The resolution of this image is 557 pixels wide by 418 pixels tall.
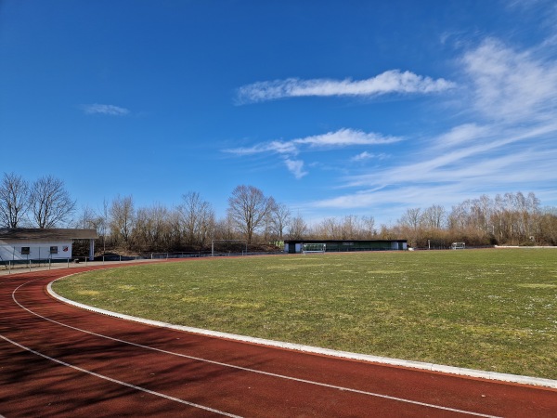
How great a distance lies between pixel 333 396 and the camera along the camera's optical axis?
626 cm

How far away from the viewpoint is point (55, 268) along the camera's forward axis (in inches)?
1576

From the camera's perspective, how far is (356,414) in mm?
5555

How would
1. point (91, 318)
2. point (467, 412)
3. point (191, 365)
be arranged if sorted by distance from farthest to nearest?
point (91, 318), point (191, 365), point (467, 412)

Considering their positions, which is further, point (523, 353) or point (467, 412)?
point (523, 353)

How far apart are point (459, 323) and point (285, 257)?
171ft

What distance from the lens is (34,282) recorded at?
88.6 feet

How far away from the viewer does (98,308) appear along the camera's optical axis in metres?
15.4

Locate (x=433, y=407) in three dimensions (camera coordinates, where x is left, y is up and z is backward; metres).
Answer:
(-2.55, -3.25, -5.78)

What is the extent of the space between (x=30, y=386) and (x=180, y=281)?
17.8m

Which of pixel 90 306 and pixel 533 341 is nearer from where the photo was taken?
pixel 533 341

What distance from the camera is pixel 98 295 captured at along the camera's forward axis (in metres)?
19.2

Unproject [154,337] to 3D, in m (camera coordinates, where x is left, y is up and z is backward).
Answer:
(3.76, -3.90, -10.69)

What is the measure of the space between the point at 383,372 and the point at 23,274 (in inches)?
1482

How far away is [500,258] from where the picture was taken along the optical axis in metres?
47.8

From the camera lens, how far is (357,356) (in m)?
8.33

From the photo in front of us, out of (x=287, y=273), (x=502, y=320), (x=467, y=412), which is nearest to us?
(x=467, y=412)

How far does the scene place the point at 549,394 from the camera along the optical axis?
612 centimetres

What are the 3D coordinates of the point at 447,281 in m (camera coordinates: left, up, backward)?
(-10.37, -4.46, -21.53)

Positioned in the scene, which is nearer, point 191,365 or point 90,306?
point 191,365

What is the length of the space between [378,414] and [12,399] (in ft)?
21.0

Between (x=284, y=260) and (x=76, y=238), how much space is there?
33440mm

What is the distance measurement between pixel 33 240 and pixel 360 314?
169 feet
